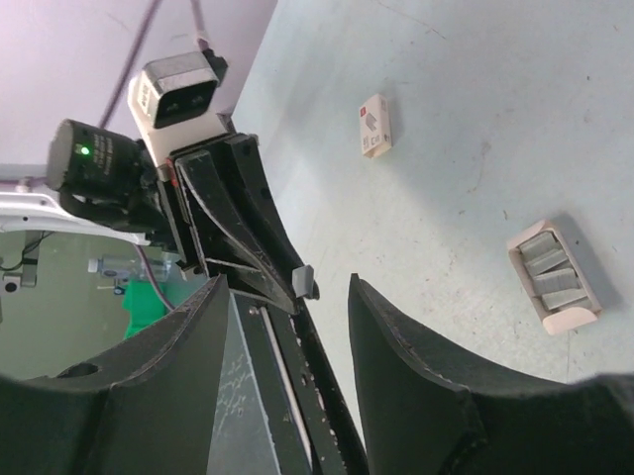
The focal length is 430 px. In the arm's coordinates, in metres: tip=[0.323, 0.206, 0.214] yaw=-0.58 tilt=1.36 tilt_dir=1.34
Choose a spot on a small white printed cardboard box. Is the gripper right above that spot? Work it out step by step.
Small white printed cardboard box: at (373, 123)
Where the gripper would land: (564, 312)
Offset right in the picture ~ -0.145 m
Offset up in the picture ~ 0.194 m
Picture right, in the arm's axes = (cos(yaw), sin(yaw)) = (cos(-0.58), sin(-0.58)) = (0.836, -0.548)
Picture up, in the arm's axes = (-sin(yaw), cos(yaw)) = (0.548, 0.836)
Move = offset right * picture right + offset up * picture up = -0.145 * (0.836, -0.548) + 0.194 * (0.548, 0.836) = (-0.015, 0.242) m
Target = tip + move = (0.323, 0.206) + (-0.015, 0.242) = (0.308, 0.448) m
Length of the move = sqrt((-0.015)**2 + 0.242**2) = 0.242 m
Lined up (within 0.02 m)? 0.242 >= 0.02, so no
